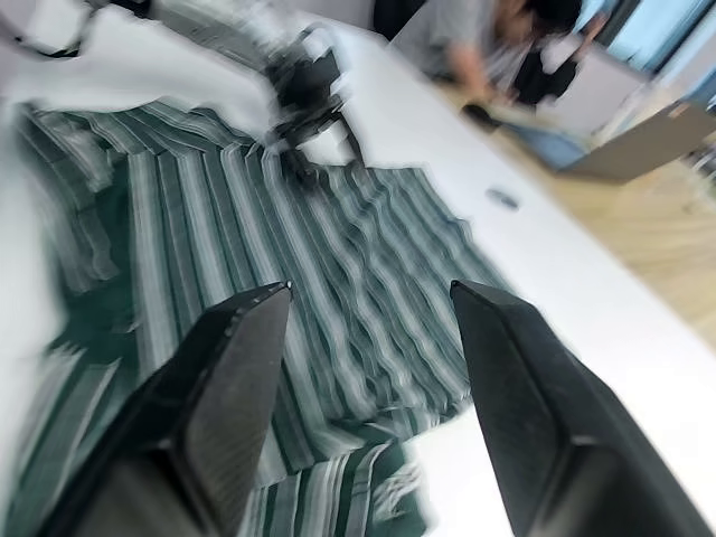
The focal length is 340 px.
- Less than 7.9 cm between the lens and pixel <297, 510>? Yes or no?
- no
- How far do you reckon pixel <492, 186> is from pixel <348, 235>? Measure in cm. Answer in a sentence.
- The distance from pixel <492, 186> to pixel <348, 235> is 32.0 cm.
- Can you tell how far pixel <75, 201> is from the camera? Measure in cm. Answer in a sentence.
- Pixel <75, 201> is at a depth of 25.2 cm.
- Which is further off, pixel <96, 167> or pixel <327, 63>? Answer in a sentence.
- Of pixel <96, 167> and pixel <327, 63>, the camera is farther from pixel <327, 63>.
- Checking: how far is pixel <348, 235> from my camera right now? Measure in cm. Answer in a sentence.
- Pixel <348, 235> sits 34.8 cm from the camera.
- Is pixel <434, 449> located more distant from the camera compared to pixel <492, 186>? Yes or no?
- no
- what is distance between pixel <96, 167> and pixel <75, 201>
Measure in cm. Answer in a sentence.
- Between pixel <96, 167> and pixel <75, 201>, the distance is 4.5 cm.
